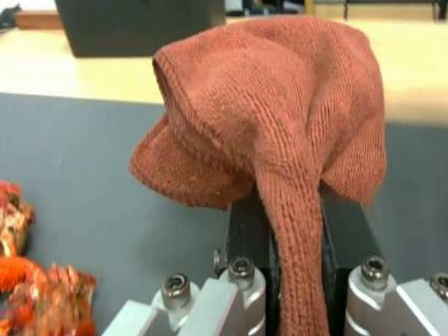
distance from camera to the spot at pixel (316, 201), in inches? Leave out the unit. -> 4.0
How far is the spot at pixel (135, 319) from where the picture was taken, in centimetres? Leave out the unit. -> 7.7
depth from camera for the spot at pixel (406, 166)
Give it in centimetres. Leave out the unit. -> 28.7
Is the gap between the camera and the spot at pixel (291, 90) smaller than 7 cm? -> no
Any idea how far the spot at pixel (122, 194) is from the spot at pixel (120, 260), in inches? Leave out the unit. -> 2.5
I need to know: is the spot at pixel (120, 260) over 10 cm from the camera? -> yes
